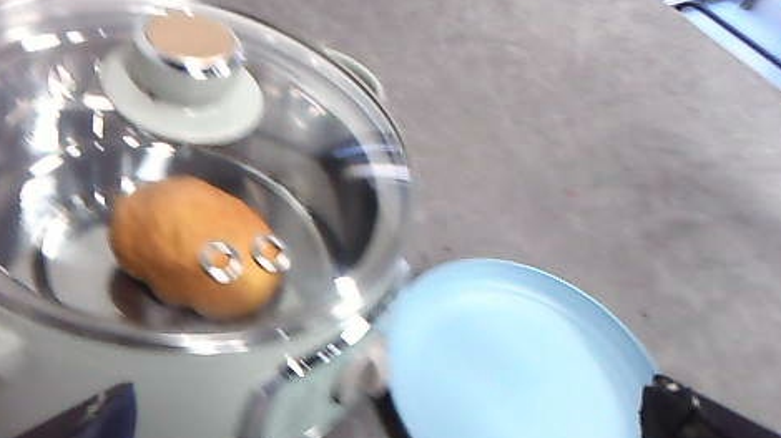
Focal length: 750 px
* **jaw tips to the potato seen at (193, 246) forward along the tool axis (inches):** 9.1
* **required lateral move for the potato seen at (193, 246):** left
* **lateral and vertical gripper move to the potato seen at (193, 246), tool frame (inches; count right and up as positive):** (-3.8, -2.1)
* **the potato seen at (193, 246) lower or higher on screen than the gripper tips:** higher
